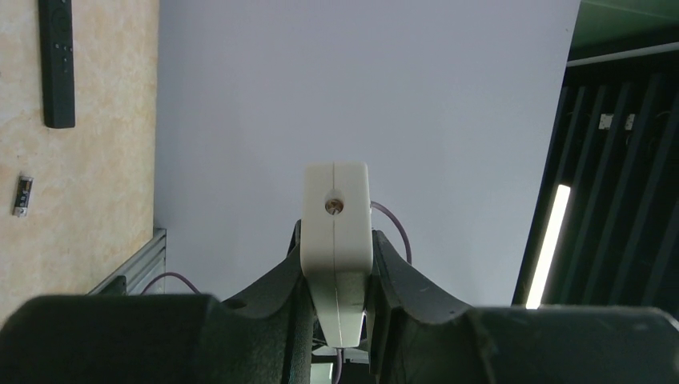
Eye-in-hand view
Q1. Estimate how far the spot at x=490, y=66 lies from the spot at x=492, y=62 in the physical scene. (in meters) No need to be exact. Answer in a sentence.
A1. The straight-line distance between the spot at x=492, y=62 and the spot at x=490, y=66 is 0.01 meters.

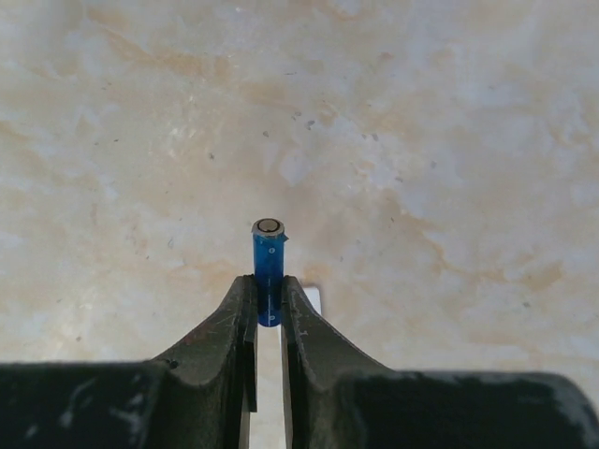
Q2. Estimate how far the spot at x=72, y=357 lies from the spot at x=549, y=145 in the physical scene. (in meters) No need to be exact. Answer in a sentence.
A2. The straight-line distance between the spot at x=549, y=145 and the spot at x=72, y=357 is 0.27 meters.

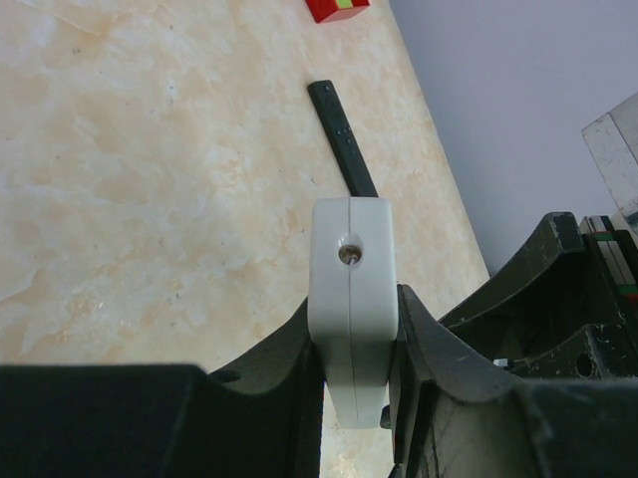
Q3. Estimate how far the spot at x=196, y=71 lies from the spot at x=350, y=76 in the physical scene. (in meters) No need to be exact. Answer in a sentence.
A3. The straight-line distance between the spot at x=350, y=76 and the spot at x=196, y=71 is 0.24 meters.

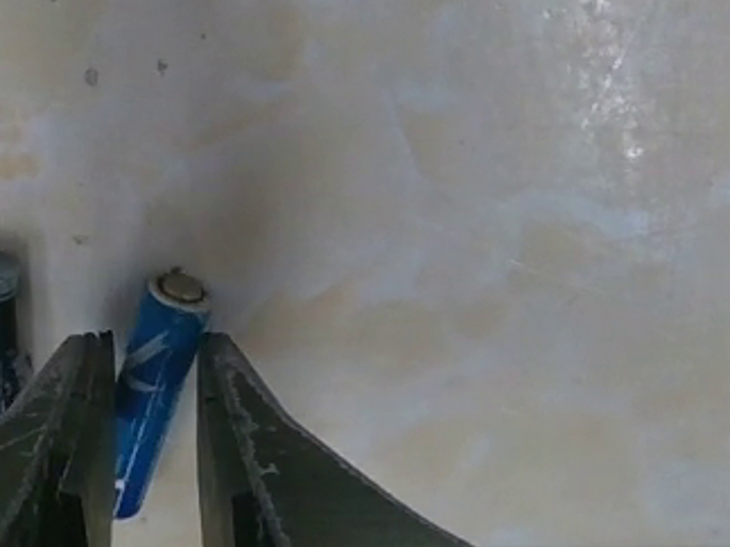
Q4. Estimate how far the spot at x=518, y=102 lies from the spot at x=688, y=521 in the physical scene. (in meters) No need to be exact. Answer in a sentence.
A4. The straight-line distance between the spot at x=688, y=521 and the spot at x=518, y=102 is 0.08 meters.

